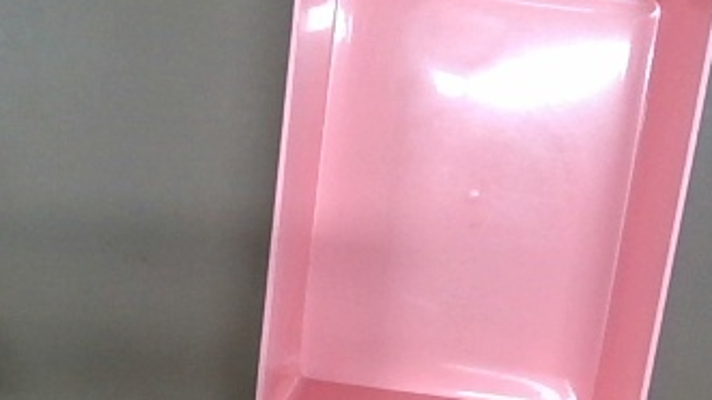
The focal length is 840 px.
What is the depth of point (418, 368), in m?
0.620
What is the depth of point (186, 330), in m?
0.619
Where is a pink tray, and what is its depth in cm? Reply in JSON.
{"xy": [495, 84], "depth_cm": 57.7}
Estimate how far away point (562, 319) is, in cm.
61.0
